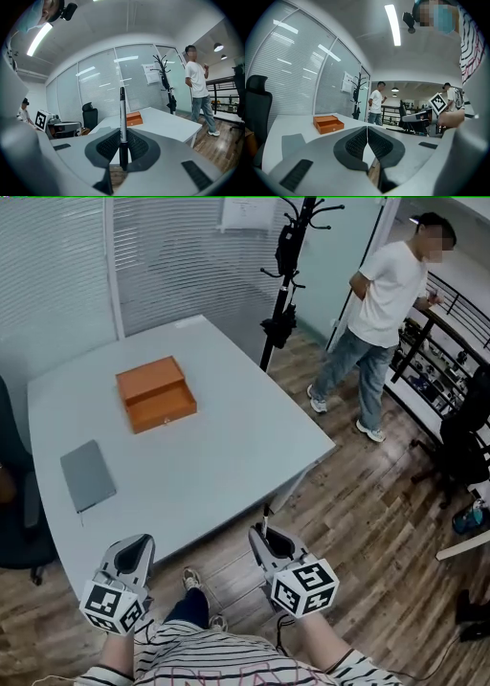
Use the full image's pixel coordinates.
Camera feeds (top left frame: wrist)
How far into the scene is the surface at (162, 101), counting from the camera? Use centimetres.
119.3 cm
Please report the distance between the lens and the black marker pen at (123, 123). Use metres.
0.099 m
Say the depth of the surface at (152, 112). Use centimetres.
84.2 cm
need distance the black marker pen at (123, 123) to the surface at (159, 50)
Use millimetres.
2152 mm
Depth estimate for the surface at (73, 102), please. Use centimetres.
125.0 cm
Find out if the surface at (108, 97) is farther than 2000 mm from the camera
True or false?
false
